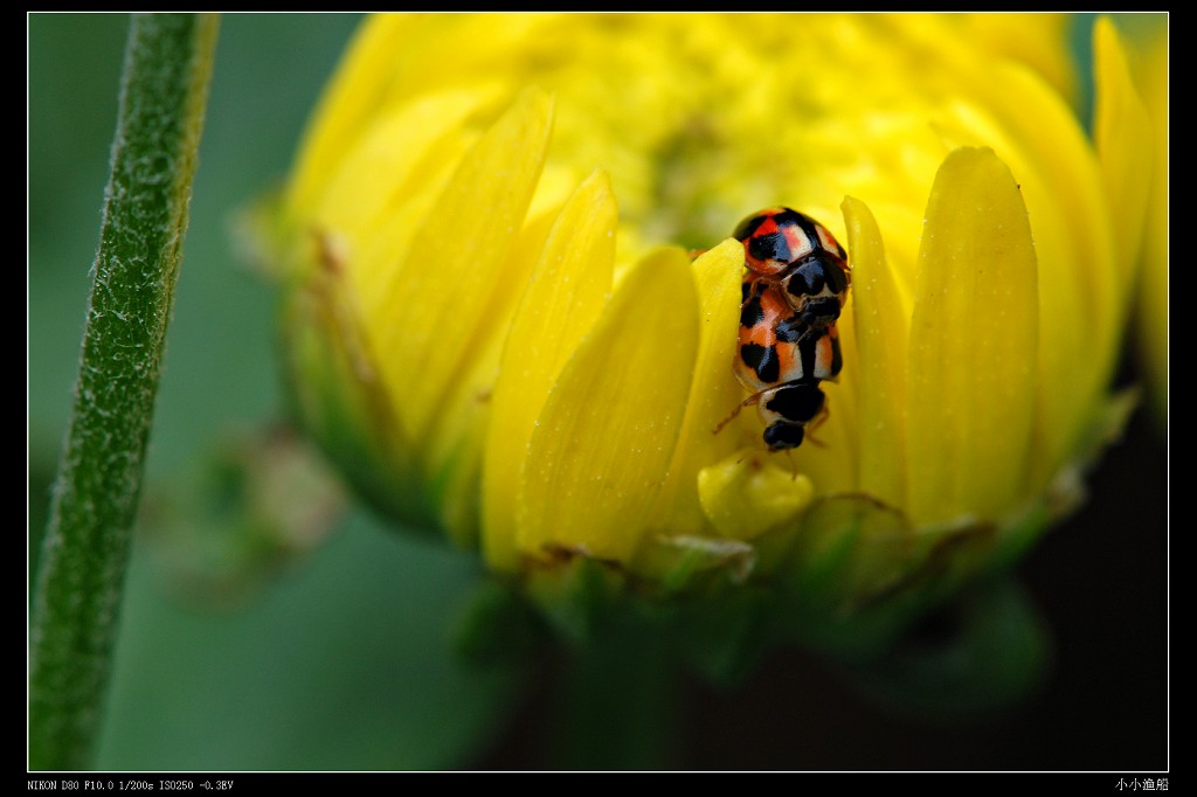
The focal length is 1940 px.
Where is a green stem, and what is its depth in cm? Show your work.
Location: (118, 386)
Endpoints: (53, 768), (179, 14)
Size in pixels = sqrt((179 - 53)**2 + (768 - 14)**2) = 764 px
Actual size ~ 2.3 cm
Depth = focal length * actual size / size in pixels = 1940 * 2.3 / 764 = 5.8 cm
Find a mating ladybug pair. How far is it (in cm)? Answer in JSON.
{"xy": [789, 319], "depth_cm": 6.2}
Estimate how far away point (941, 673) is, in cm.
7.8
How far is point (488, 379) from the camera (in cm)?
6.7
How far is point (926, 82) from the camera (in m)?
0.076
